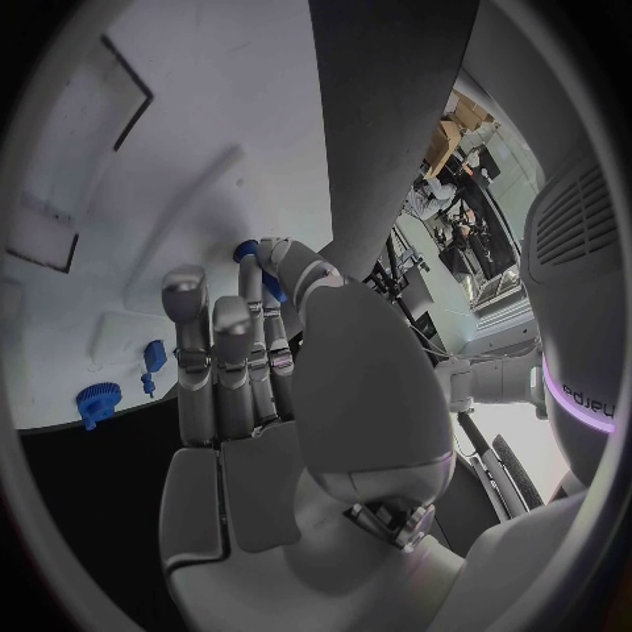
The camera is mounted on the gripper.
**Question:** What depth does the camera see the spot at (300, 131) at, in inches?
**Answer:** 3.2 inches

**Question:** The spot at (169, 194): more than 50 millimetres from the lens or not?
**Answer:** yes

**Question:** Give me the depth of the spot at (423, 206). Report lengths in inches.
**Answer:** 73.3 inches

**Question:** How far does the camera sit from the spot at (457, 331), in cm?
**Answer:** 256.1 centimetres

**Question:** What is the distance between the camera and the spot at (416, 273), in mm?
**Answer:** 1348 millimetres

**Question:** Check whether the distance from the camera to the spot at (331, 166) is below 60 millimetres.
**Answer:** no

